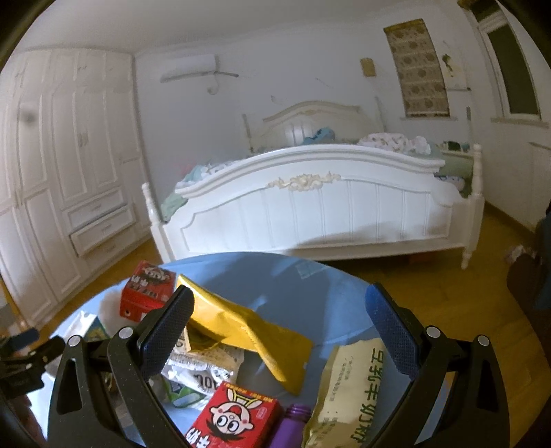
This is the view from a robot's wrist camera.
is pixel (336, 63) more distant from the lens than pixel (429, 247)
Reply YES or NO. Answer: YES
Estimate how far from the lens pixel (109, 208) is. Answer: Maybe 1.77 m.
Could you figure out which of pixel (357, 86) and pixel (241, 335) is farther away? Answer: That's pixel (357, 86).
Ranking pixel (181, 70) and pixel (242, 206) by distance from the camera, which comes out farther? Answer: Pixel (181, 70) is further.
So how far is pixel (357, 86) from pixel (241, 335)? Answer: It comes to 3.02 m.
Let me check the distance from pixel (336, 63) to pixel (242, 206). Answer: About 2.54 m, straight-line.
